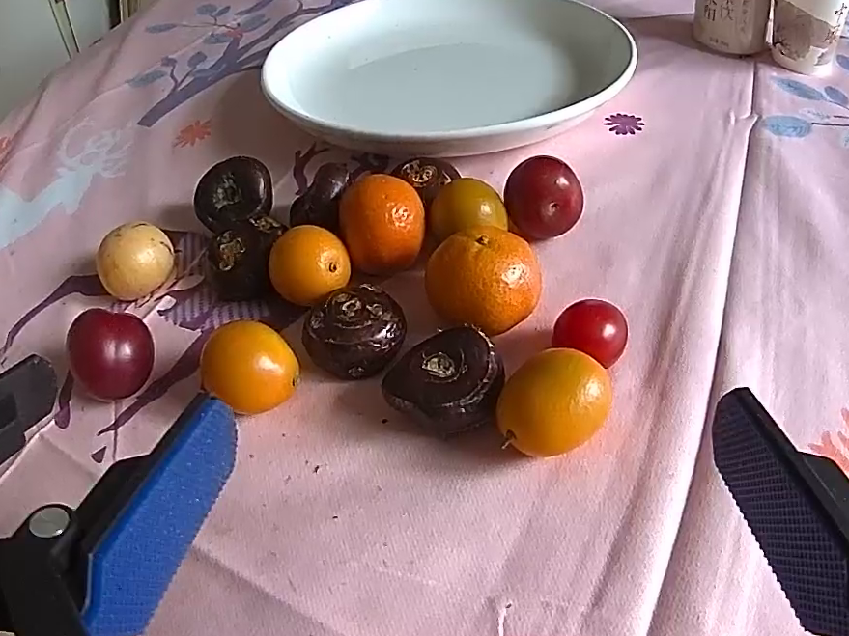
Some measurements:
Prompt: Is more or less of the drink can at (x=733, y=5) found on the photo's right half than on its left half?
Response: more

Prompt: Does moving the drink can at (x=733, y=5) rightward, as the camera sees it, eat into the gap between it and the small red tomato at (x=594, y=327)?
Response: no

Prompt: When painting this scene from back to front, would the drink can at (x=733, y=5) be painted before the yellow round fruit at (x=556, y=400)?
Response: yes

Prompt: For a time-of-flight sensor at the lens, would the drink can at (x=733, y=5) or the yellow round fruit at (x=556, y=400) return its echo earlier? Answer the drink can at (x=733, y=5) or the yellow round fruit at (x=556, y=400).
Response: the yellow round fruit

